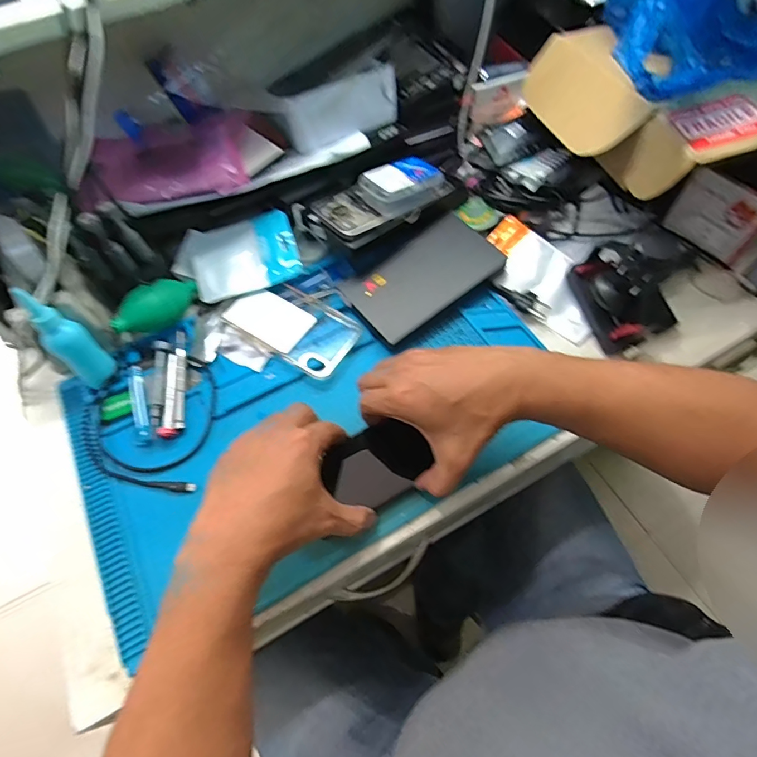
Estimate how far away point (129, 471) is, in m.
0.449
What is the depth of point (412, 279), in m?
0.498
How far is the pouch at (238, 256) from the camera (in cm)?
51.6
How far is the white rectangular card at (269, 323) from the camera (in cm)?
49.7
